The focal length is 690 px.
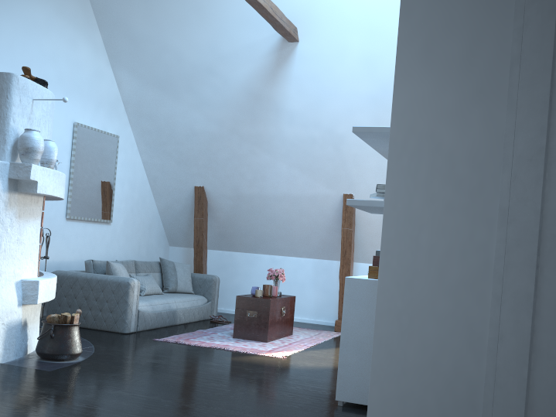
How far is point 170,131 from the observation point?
9.51 meters

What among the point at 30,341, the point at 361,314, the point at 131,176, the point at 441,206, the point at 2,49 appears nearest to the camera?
the point at 441,206

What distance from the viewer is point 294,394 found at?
5.08m

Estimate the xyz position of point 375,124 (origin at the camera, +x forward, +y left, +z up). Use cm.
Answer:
(845, -119, 102)

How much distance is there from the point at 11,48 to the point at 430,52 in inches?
235

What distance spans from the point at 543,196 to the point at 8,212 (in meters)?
4.52

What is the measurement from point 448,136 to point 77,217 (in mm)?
6831

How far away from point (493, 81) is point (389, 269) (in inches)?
33.3

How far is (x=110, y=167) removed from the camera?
9198 millimetres

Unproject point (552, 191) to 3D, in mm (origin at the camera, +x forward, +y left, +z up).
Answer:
(2039, -812, 50)

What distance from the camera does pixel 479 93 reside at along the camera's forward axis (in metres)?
2.39

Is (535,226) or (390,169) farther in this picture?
(390,169)

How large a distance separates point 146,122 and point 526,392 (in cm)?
813

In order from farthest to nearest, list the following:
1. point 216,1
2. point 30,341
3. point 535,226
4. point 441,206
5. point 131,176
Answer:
point 131,176, point 216,1, point 30,341, point 441,206, point 535,226

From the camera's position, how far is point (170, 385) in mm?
5046

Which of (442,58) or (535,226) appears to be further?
(442,58)

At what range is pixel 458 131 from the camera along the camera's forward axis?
2466 mm

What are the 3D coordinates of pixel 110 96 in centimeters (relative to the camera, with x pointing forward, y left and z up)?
(920, 222, 149)

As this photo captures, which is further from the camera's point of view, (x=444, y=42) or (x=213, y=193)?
(x=213, y=193)

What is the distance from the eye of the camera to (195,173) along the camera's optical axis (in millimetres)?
9831

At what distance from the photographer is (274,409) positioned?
4.57m

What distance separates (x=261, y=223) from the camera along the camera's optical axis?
10011mm

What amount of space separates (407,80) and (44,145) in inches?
153
